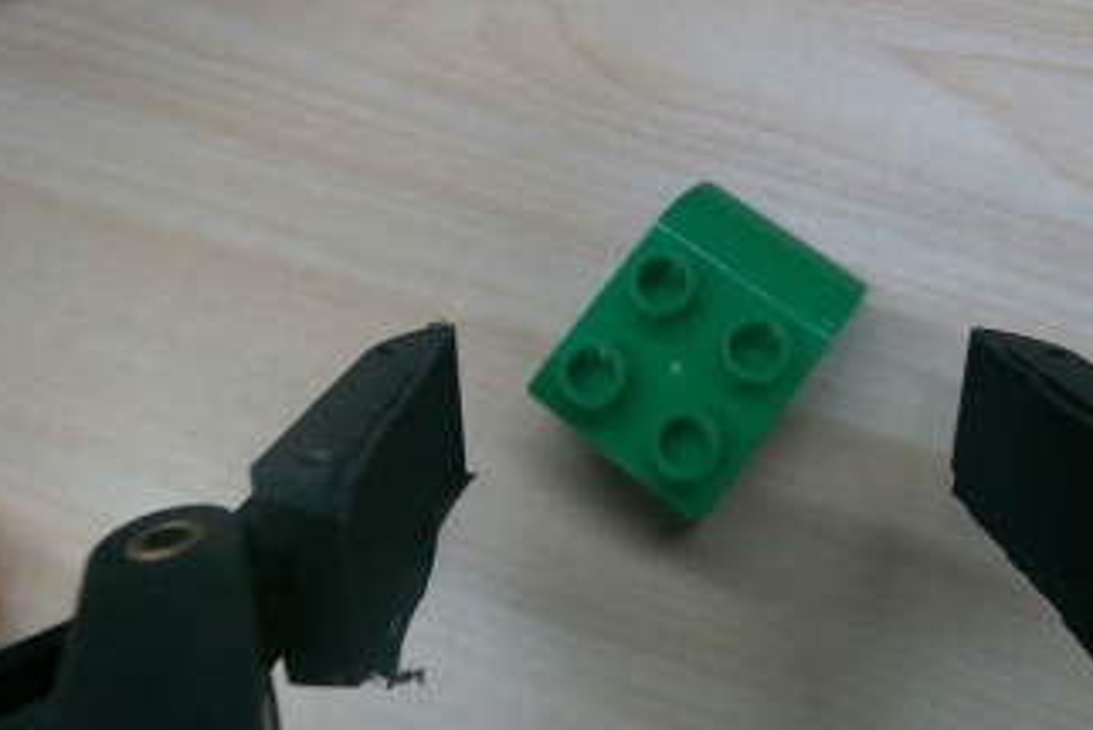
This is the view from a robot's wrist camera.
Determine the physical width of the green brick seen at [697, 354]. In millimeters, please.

43 millimeters

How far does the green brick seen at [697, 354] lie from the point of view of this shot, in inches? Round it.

4 inches

